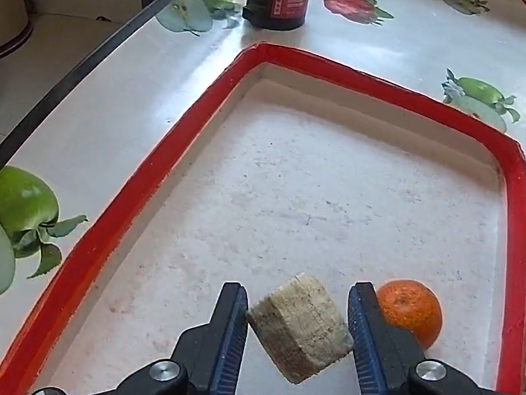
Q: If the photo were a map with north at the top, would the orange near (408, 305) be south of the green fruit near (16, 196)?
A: yes
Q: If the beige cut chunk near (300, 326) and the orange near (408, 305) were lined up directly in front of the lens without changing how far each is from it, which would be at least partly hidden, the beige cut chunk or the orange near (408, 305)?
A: the orange
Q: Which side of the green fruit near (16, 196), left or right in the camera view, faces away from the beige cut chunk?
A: left
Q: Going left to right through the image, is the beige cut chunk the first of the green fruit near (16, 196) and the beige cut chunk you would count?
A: no
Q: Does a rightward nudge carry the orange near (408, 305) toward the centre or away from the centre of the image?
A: away from the centre
